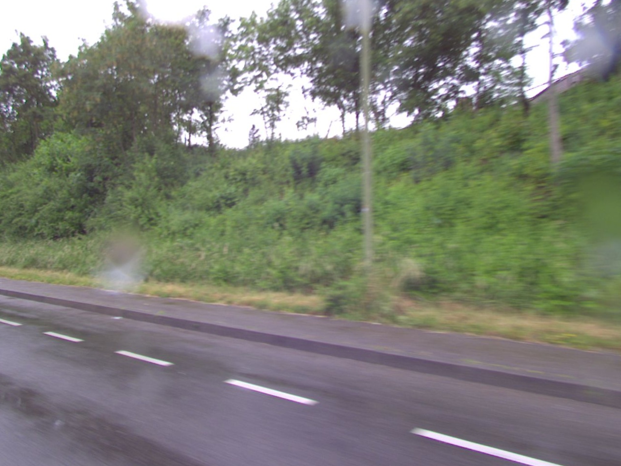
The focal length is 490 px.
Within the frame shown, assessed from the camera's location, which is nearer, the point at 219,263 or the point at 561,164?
the point at 561,164

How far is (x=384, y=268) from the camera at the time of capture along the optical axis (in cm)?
783

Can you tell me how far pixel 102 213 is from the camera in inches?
626

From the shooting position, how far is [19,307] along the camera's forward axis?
396 inches

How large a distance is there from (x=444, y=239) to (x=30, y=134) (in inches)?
1211

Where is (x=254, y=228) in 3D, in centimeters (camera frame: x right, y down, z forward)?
(-137, -11, 1180)

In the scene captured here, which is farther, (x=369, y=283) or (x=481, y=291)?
(x=369, y=283)

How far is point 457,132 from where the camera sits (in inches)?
530

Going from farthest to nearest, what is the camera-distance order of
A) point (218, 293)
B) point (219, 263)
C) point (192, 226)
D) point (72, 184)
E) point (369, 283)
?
1. point (72, 184)
2. point (192, 226)
3. point (219, 263)
4. point (218, 293)
5. point (369, 283)

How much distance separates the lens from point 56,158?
68.8 feet

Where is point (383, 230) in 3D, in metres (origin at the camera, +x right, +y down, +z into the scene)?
(1.45, -0.06, 10.08)

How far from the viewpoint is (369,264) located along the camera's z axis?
7694 mm

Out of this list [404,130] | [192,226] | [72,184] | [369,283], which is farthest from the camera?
[72,184]

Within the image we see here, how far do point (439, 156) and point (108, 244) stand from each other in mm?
9980

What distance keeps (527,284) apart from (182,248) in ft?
27.1

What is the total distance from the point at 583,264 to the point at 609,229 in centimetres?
92

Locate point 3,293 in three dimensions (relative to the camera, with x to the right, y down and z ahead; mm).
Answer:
(-7600, 1466, 11406)

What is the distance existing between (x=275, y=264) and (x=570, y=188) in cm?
554

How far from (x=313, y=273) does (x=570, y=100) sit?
8.85m

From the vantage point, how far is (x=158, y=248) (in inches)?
528

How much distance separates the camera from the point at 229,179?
16.7 meters

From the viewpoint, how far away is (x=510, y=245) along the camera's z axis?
27.3ft

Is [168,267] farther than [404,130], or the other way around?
[404,130]
